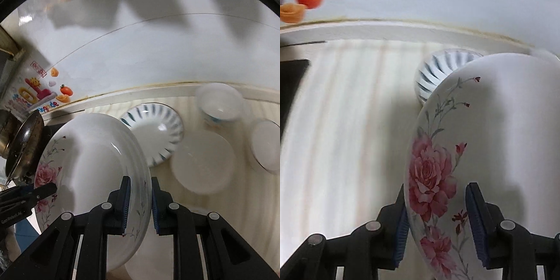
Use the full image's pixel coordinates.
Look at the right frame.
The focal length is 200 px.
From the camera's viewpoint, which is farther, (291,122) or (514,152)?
(291,122)

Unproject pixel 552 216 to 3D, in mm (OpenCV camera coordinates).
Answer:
(121, 73, 142)

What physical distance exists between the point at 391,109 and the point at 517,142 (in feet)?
0.784

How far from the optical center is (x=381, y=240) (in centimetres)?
7.3

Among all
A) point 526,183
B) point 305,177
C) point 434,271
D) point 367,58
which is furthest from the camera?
point 367,58

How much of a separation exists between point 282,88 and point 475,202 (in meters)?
0.432

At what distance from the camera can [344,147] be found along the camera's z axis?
0.306 meters

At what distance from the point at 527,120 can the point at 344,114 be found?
28.9cm

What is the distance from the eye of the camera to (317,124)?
31.6 centimetres

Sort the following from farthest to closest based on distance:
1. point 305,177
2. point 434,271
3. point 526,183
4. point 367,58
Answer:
point 367,58 → point 305,177 → point 526,183 → point 434,271

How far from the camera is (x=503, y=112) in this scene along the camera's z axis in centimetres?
14.7

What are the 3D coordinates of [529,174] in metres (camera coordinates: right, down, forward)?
(0.095, 0.031, 0.151)

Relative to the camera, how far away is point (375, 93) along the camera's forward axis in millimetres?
352

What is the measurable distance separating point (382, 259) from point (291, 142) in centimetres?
32.0

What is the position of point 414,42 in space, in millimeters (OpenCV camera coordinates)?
(-16, -225, 417)

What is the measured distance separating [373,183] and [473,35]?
1.280 ft

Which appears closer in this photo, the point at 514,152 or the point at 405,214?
the point at 405,214

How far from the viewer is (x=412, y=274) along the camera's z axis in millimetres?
238

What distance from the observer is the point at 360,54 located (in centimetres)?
38.9

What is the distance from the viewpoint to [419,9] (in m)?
0.371

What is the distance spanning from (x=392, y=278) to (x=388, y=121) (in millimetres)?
254

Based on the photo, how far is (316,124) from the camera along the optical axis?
316mm

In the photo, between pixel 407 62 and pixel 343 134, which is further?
pixel 407 62
